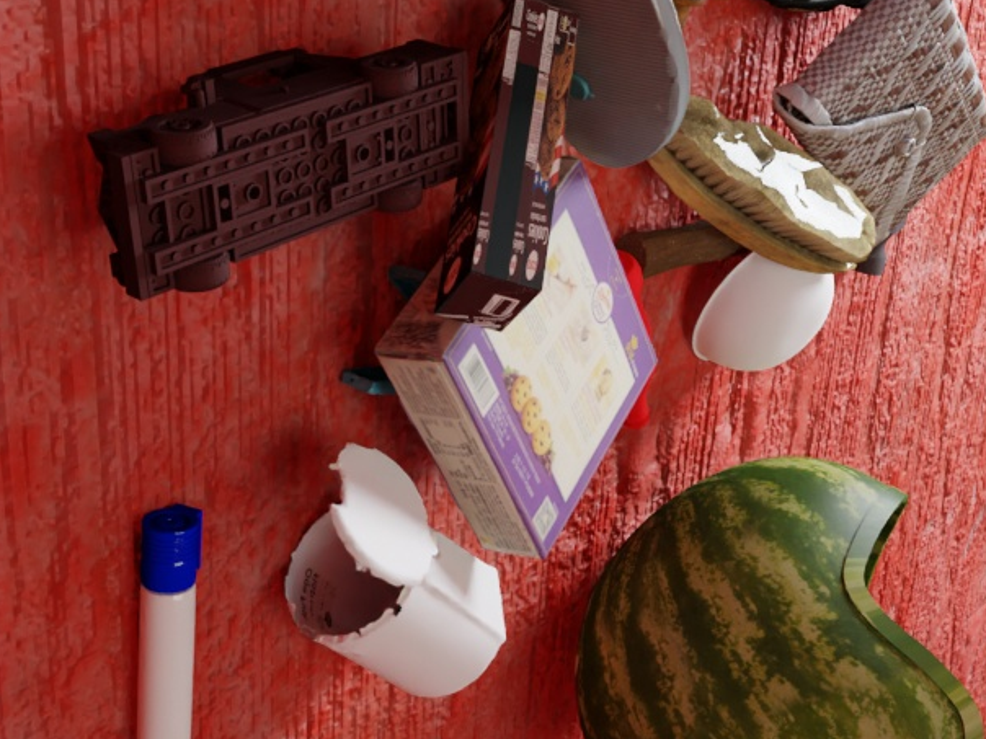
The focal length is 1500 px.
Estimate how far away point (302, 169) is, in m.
0.563
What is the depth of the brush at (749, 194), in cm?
87.6
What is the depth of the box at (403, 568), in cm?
71.6
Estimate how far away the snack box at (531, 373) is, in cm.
74.6
